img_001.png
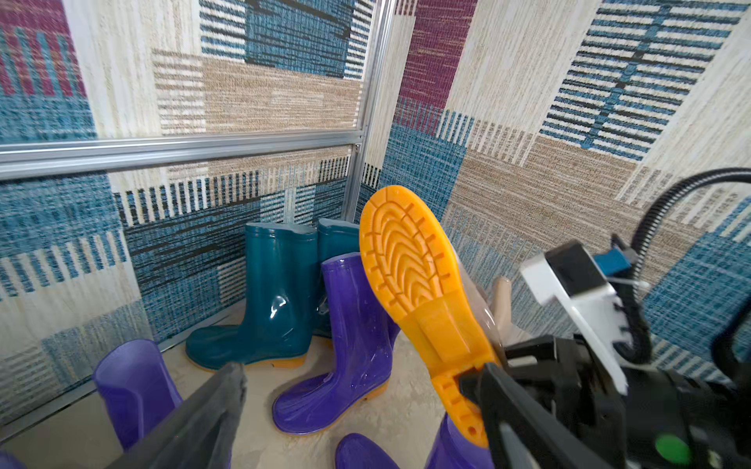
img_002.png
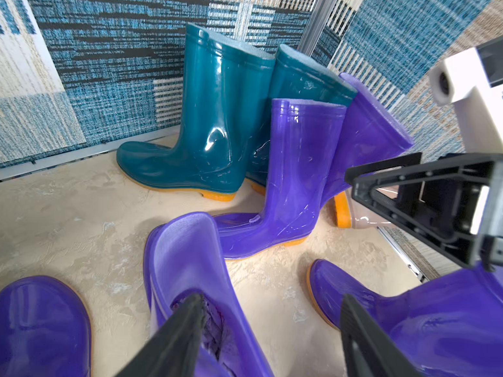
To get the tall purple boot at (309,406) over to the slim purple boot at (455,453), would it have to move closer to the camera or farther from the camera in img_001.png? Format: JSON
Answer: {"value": "closer"}
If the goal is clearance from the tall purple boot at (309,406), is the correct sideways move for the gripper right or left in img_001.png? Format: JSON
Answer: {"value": "right"}
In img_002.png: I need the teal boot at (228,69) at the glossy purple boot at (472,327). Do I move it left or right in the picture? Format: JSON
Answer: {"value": "right"}
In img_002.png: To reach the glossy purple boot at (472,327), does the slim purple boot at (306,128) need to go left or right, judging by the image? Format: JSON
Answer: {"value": "right"}
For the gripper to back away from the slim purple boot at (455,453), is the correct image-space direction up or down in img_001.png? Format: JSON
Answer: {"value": "up"}
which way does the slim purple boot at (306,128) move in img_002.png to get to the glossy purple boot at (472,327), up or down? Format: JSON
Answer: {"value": "down"}
